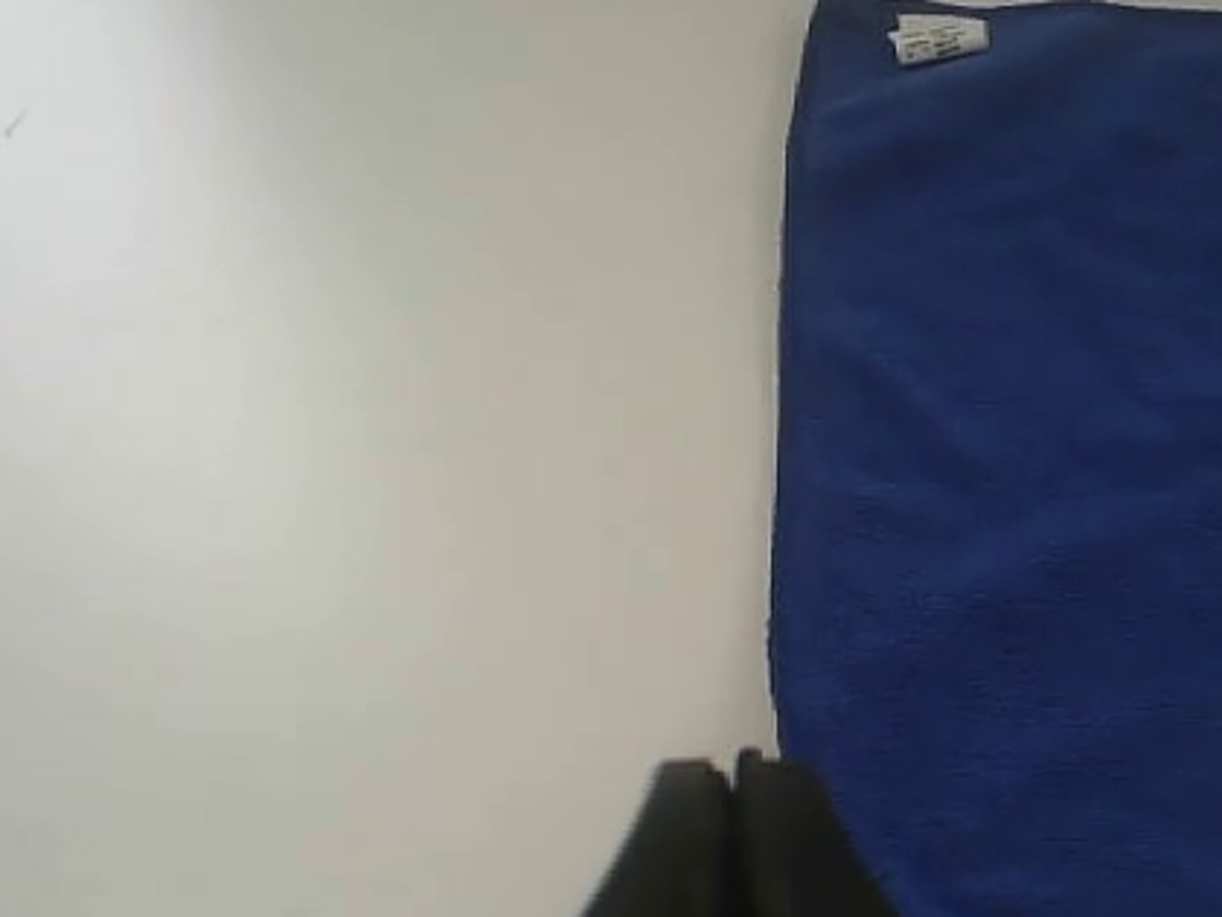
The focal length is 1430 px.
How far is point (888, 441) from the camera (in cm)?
36.3
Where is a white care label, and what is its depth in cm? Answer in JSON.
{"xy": [926, 36], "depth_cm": 44.1}
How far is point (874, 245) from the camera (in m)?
0.400
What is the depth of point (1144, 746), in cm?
31.4
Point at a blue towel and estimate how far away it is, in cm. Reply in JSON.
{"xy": [1211, 516], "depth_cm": 34.8}
